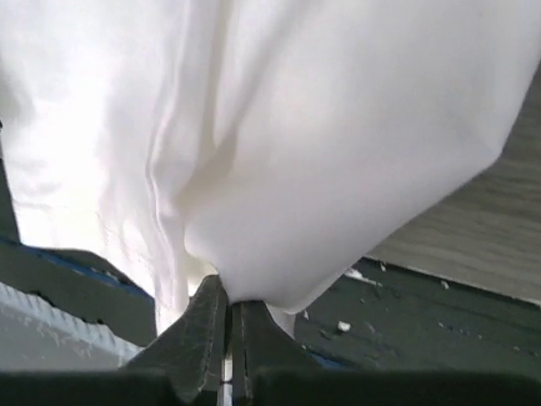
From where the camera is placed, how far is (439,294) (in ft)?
0.578

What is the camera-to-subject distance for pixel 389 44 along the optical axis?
0.463 ft

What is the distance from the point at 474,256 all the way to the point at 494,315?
24mm

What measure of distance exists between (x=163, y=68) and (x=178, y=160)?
0.033 m

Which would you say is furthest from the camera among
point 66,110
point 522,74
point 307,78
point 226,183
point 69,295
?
point 69,295

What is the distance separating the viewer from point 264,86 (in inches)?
6.34

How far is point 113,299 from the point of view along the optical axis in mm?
272

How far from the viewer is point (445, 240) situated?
166 millimetres

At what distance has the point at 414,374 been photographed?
0.115ft

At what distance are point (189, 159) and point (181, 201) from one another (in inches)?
0.64

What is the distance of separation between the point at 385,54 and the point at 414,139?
2.6cm

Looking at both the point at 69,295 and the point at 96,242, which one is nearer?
the point at 96,242

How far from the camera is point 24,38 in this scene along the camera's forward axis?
201mm

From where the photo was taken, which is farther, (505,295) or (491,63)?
(505,295)

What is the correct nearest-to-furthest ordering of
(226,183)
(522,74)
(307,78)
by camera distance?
(522,74) → (307,78) → (226,183)

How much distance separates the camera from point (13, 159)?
0.736 feet

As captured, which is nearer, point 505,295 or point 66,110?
point 505,295

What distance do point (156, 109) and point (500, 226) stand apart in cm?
12.4

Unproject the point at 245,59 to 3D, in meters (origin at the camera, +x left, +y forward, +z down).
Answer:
(0.008, 0.157, -0.045)

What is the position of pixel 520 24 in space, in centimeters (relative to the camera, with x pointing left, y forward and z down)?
(-6.1, 12.6, -4.3)

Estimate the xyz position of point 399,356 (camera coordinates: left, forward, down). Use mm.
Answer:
(-52, 198, 63)

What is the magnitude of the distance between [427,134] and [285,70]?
0.047m

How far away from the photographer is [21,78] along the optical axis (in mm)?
208
